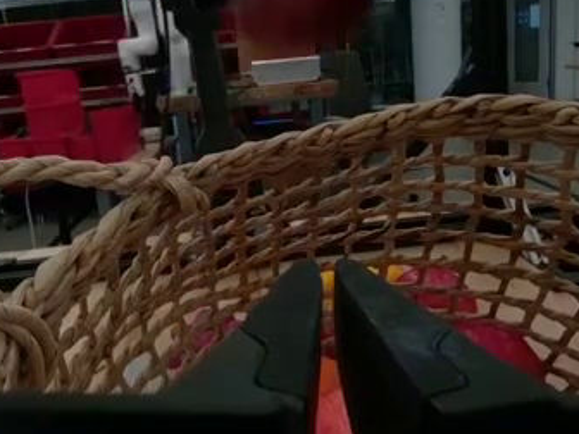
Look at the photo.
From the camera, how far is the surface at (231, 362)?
Roughly 7 centimeters from the viewpoint.

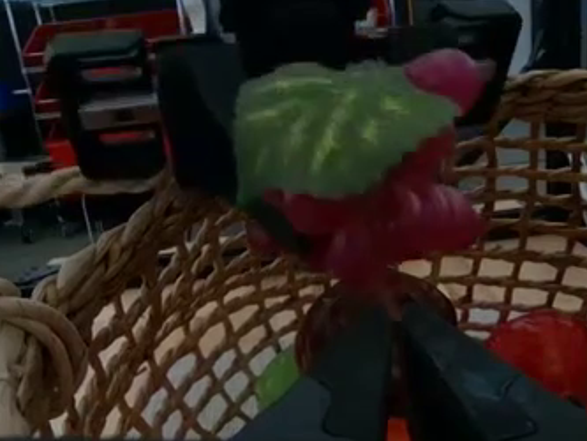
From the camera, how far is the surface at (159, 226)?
Roughly 18 centimeters from the viewpoint.

